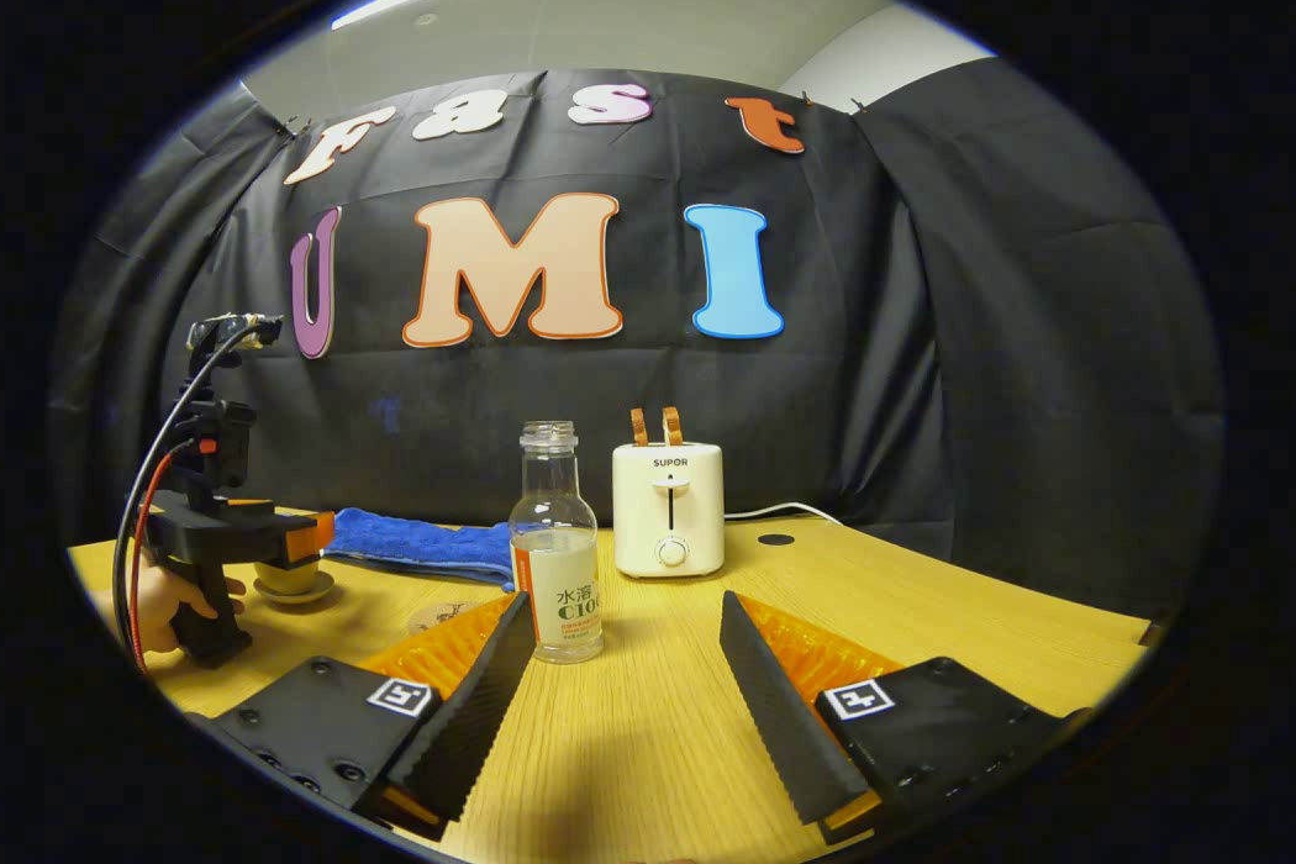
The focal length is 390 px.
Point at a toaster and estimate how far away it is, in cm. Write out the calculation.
Position in the image: (667, 477)
Edges: (613, 511), (723, 508)
Apparent span = sqrt((723 - 613)**2 + (511 - 508)**2) = 110 px
Actual span ~ 12.8 cm
Distance from the camera = focal length * actual span / apparent span = 390 * 12.8 / 110 = 45.4 cm
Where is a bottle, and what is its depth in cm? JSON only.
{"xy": [552, 516], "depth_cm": 26.6}
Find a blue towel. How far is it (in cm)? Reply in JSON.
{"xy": [431, 551], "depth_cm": 41.4}
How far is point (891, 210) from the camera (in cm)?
71.5
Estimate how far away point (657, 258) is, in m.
0.674
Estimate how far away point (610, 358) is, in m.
0.669
